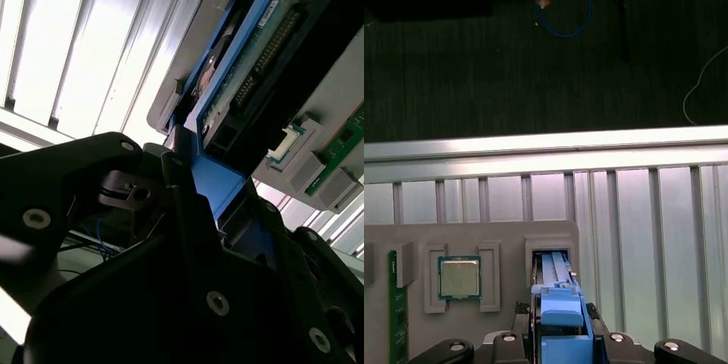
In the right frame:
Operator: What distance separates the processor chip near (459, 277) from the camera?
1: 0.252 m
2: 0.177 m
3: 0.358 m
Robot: 1
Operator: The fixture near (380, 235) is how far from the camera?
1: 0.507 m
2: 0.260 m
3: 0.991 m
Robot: 2
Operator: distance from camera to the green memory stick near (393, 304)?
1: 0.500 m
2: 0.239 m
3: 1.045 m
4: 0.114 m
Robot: 2
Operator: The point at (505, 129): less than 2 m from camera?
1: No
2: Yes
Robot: 2
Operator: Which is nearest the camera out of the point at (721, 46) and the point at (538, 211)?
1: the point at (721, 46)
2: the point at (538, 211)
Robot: 2
